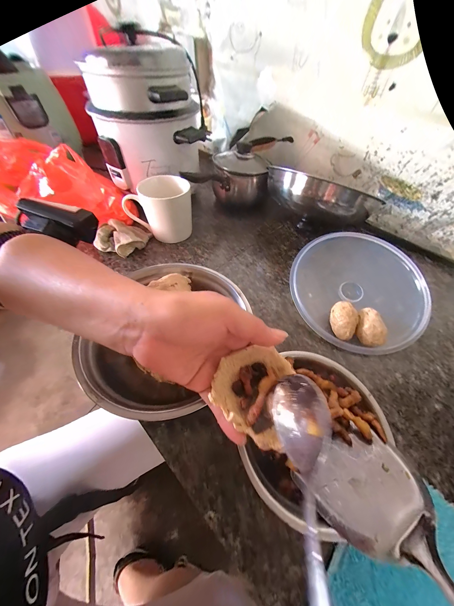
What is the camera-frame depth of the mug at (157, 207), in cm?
42.4
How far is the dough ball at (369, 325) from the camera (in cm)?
30.5
